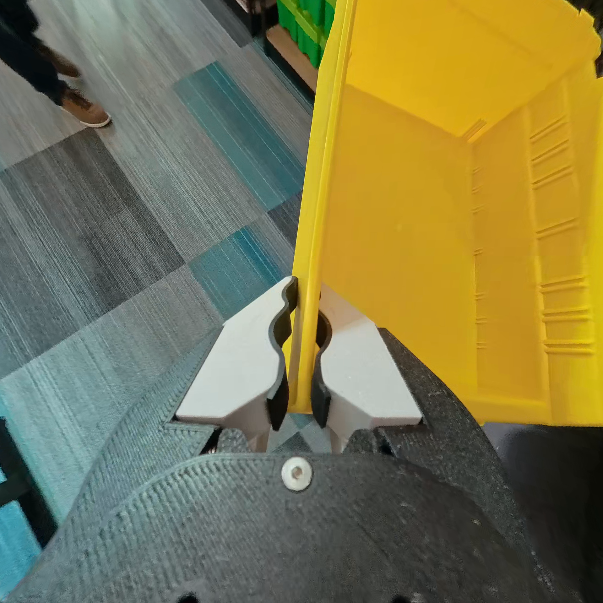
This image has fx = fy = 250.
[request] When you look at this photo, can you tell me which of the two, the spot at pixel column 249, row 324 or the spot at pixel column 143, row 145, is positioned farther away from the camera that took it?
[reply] The spot at pixel column 143, row 145.
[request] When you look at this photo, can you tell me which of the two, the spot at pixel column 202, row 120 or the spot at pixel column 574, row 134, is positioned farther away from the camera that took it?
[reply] The spot at pixel column 202, row 120.
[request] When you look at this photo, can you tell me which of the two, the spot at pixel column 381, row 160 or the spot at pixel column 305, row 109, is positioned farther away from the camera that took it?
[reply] The spot at pixel column 305, row 109.
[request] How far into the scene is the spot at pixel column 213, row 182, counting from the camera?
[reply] 128 centimetres.
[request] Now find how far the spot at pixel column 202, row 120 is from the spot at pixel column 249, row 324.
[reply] 166 centimetres.
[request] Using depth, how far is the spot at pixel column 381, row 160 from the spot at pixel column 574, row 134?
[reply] 15 centimetres.
